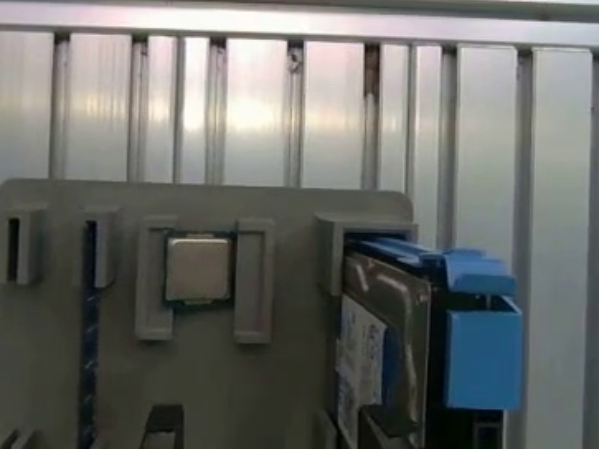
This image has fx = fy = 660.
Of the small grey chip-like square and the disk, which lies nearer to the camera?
The disk is closest.
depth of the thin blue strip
Close to 310 mm.
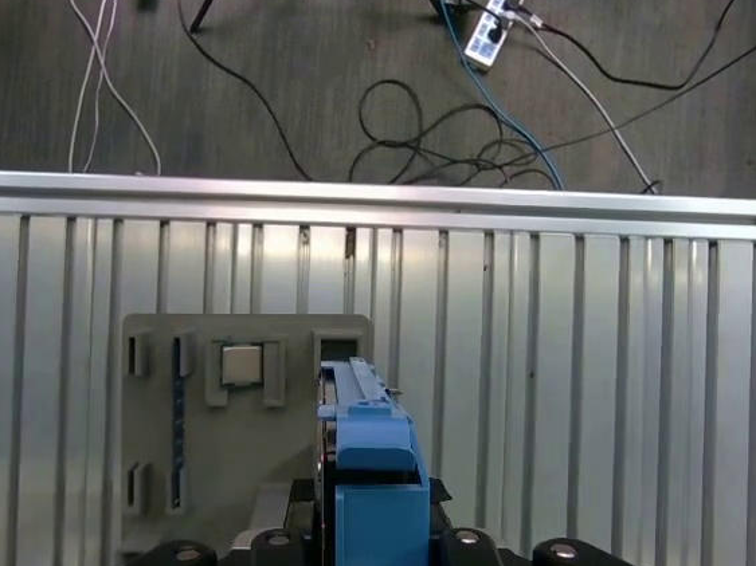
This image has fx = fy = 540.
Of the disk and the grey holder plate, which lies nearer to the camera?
The disk is closest.
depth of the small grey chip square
Close to 437 mm.
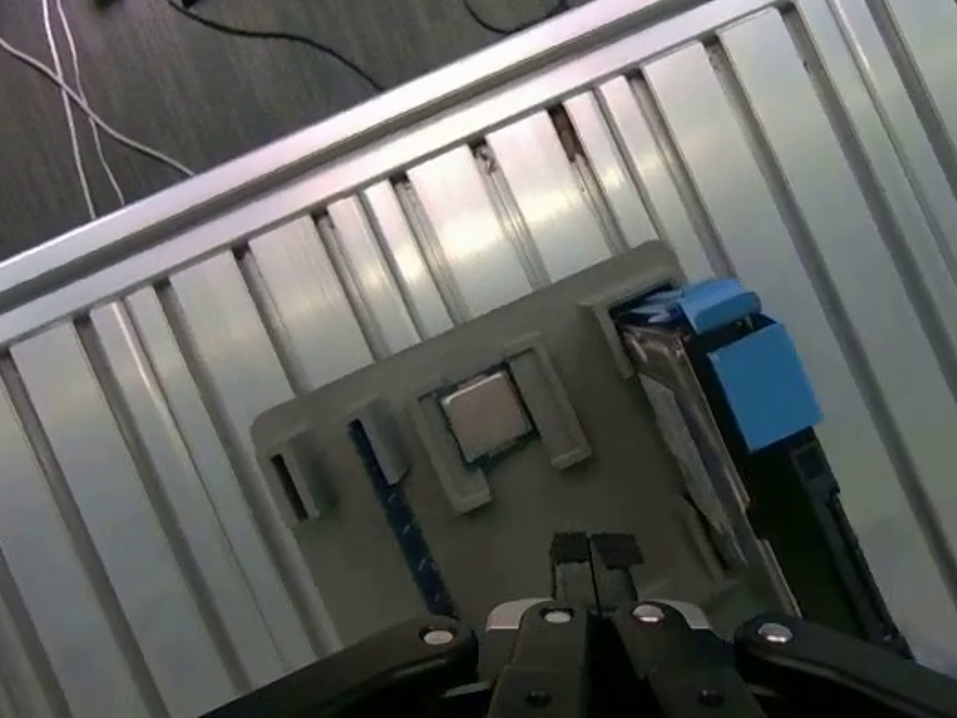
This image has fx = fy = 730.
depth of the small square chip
Close to 317 mm.
